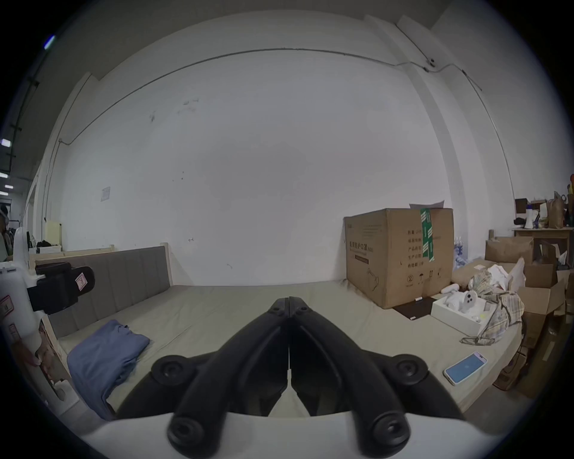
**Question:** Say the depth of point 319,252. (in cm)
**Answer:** 130.1 centimetres.

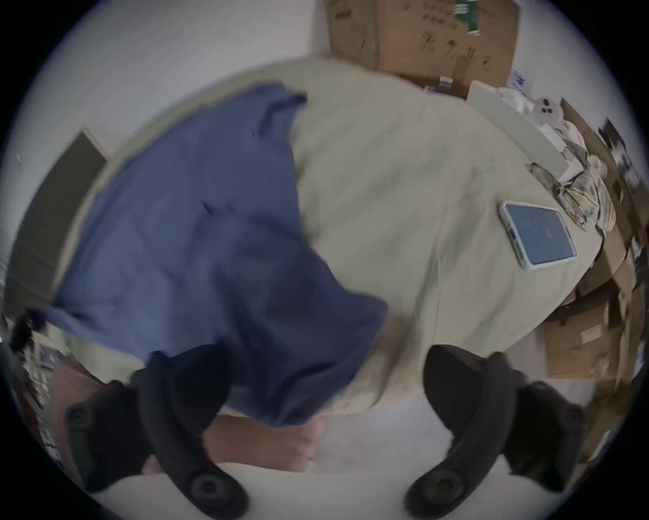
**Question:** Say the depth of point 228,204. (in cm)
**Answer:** 15.3 centimetres.

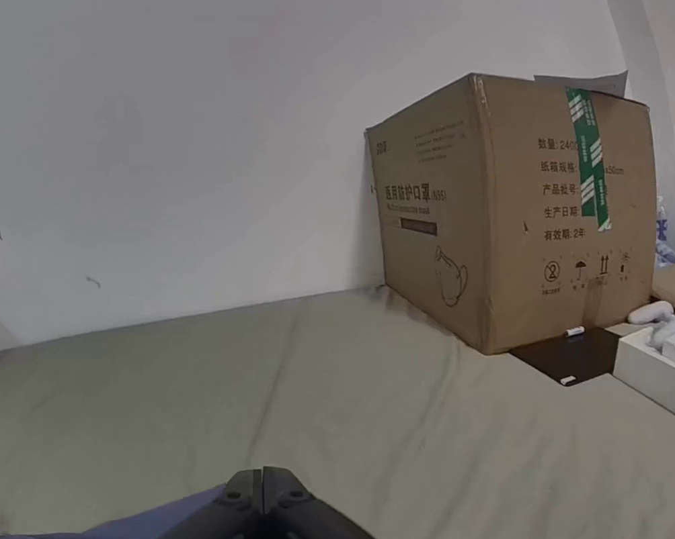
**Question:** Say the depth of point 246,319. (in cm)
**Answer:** 100.6 centimetres.

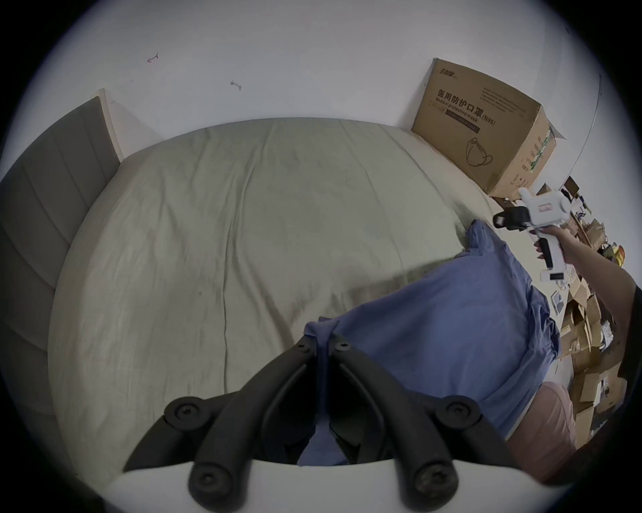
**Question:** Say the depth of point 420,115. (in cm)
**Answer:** 76.7 centimetres.

